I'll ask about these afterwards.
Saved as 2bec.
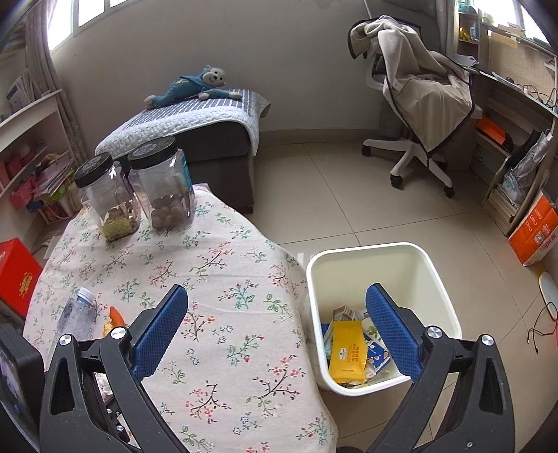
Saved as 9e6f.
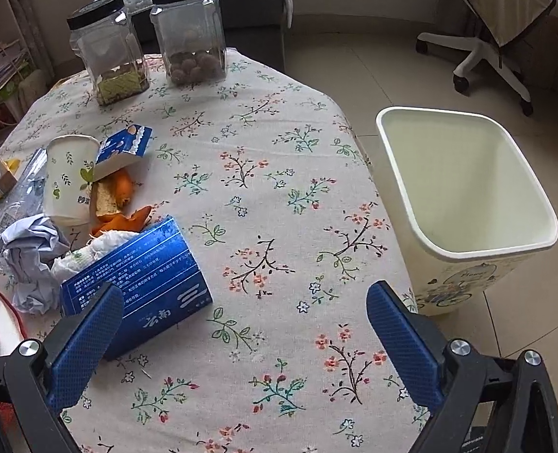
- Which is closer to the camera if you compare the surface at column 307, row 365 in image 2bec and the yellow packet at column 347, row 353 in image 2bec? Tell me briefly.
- Going with the surface at column 307, row 365 in image 2bec.
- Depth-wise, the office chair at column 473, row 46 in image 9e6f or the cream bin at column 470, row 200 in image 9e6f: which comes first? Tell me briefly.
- The cream bin is the nearer one.
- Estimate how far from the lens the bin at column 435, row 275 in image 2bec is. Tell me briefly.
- Roughly 29.1 centimeters from the viewpoint.
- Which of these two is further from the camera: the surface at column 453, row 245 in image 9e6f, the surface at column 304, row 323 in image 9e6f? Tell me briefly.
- The surface at column 453, row 245 in image 9e6f is more distant.
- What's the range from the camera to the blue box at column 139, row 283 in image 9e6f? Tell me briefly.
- Somewhere near 18.7 centimeters.
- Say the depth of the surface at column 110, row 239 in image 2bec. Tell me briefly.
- Roughly 36.4 centimeters.
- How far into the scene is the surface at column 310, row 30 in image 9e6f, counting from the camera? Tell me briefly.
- Its depth is about 111.8 centimeters.
